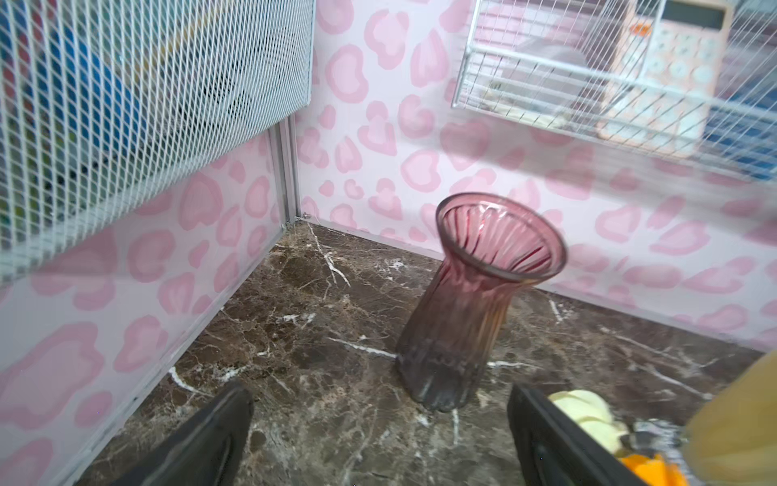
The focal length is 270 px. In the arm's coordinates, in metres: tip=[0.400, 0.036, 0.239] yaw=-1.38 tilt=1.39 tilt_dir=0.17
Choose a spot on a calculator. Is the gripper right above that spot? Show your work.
Calculator: at (670, 51)
Spot straight below the gripper: below the picture
Error right in the picture ≈ 0.248 m
Error up in the picture ≈ 0.238 m
Picture right, in the arm's axes = (cos(yaw), sin(yaw)) = (cos(-1.38), sin(-1.38)) = (0.190, -0.982)
Picture up, in the arm's axes = (-sin(yaw), cos(yaw)) = (0.982, 0.190)
Move = error right · picture right + error up · picture up = 0.248 · (0.190, -0.982) + 0.238 · (0.982, 0.190) = (0.281, -0.198) m
Goal = tip + move = (0.400, 0.036) + (0.281, -0.198) = (0.681, -0.162) m
Length of the move = √(0.281² + (-0.198)²) = 0.344 m
Lined up (within 0.02 m)? 0.344 ≥ 0.02, so no
